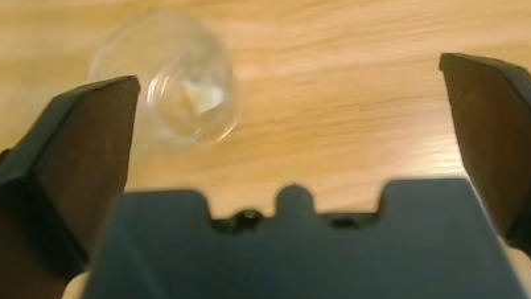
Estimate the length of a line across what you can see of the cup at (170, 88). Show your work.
True size ~ 10.6 cm
Endpoints: (131, 18), (202, 144)
Size in the image = sqrt((202 - 131)**2 + (144 - 18)**2) = 145 px
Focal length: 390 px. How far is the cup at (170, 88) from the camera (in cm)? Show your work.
Depth = focal length * true size / size in the image = 390 * 10.6 / 145 = 28.5 cm
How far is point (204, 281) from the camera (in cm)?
4.5
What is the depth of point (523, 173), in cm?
7.7
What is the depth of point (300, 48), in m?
0.286
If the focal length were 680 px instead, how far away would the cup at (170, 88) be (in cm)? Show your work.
Depth = focal length * true size / size in the image = 680 * 10.6 / 145 = 49.7 cm
